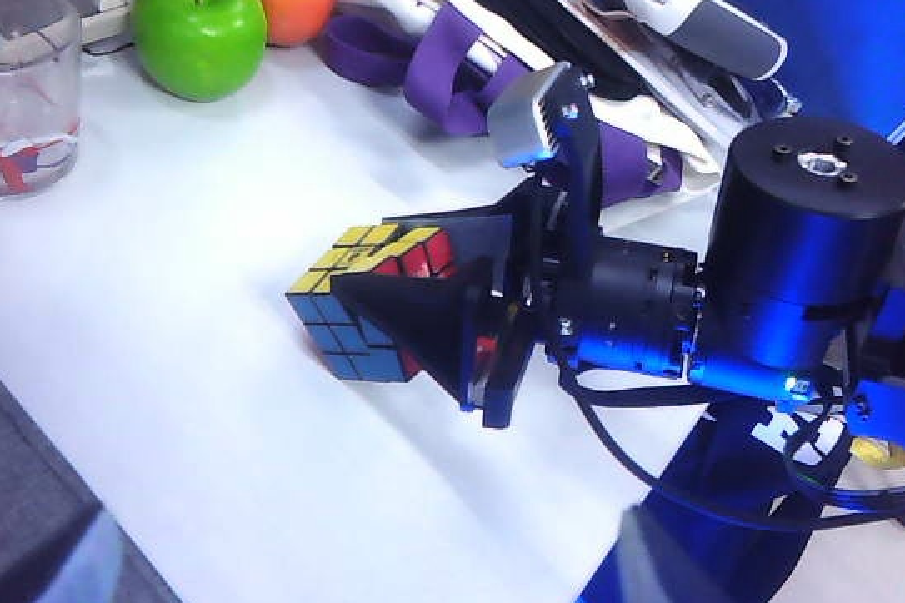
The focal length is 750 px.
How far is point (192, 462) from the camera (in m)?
0.341
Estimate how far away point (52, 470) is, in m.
0.304
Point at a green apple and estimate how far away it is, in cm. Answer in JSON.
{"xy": [199, 22], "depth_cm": 44.5}
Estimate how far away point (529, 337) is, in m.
0.310
